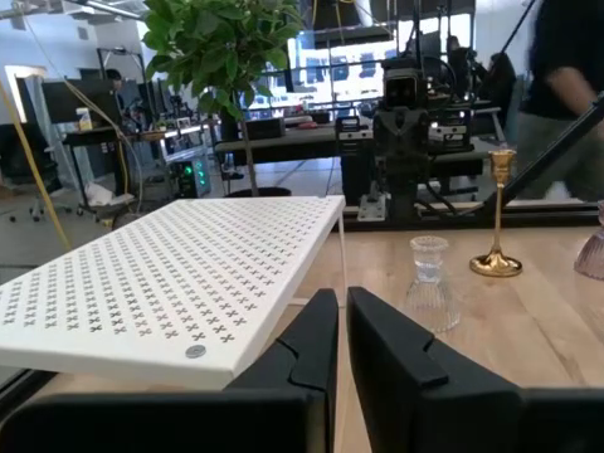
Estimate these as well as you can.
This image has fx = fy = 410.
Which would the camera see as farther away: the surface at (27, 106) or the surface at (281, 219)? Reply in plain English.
Seen from the camera, of the surface at (27, 106) and the surface at (281, 219) the further one is the surface at (27, 106).

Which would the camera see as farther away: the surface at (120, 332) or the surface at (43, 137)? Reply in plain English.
Seen from the camera, of the surface at (120, 332) and the surface at (43, 137) the further one is the surface at (43, 137).

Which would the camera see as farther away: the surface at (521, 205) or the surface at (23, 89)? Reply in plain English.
Seen from the camera, of the surface at (521, 205) and the surface at (23, 89) the further one is the surface at (23, 89).

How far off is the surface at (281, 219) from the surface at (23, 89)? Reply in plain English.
The distance of the surface at (23, 89) from the surface at (281, 219) is about 16.9 feet.

